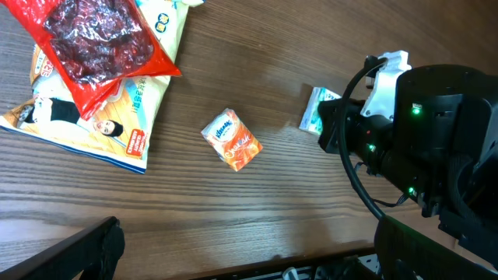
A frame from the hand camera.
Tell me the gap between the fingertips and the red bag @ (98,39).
224mm

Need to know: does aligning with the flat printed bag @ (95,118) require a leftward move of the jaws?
yes

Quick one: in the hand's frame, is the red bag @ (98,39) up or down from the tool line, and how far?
55mm up

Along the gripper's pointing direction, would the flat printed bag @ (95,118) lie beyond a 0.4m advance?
no

